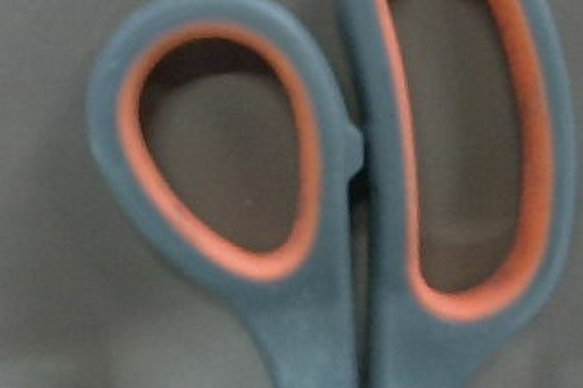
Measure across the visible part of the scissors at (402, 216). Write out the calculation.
Actual size ≈ 6.9 cm
Edge pixels: (232, 310), (571, 124)
Size in pixels = √((571 − 232)² + (310 − 124)²) = 387 px
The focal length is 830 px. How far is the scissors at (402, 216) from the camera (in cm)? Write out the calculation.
Distance = focal length × actual size ÷ size in pixels = 830 × 6.9 ÷ 387 = 14.8 cm
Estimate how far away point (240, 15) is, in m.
0.141
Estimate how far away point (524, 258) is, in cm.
14.7
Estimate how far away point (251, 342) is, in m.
0.154
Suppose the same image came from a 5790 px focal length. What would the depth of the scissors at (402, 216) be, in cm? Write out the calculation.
Distance = focal length × actual size ÷ size in pixels = 5790 × 6.9 ÷ 387 = 103.2 cm
